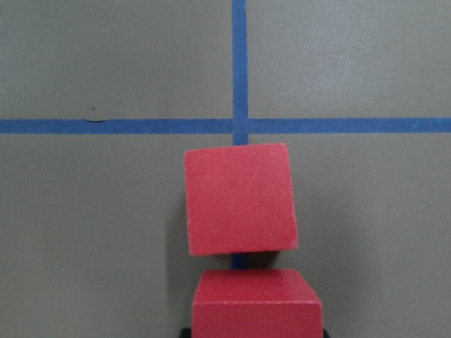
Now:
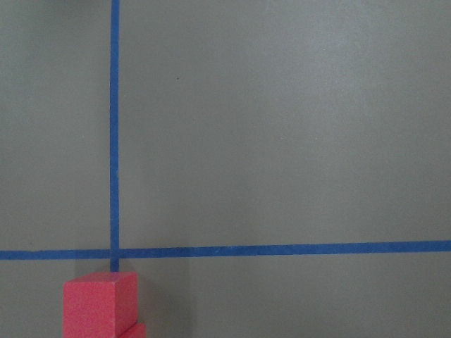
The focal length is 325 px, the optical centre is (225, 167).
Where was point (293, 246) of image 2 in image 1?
out of view
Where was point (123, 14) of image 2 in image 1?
out of view
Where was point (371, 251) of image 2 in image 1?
out of view
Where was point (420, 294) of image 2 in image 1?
out of view
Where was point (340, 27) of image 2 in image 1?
out of view
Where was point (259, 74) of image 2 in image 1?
out of view
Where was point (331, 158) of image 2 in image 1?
out of view
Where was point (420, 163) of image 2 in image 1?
out of view
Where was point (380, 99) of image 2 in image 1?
out of view
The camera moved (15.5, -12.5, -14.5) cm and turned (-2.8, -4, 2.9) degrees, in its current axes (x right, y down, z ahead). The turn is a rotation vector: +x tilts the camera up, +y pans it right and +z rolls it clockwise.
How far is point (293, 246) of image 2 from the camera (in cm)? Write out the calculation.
Same point in image 1: out of view, so can't triangulate
Depth by eye: about 32.7 cm
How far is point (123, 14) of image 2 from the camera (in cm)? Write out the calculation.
Same point in image 1: out of view, so can't triangulate
Depth by eye: about 38.5 cm
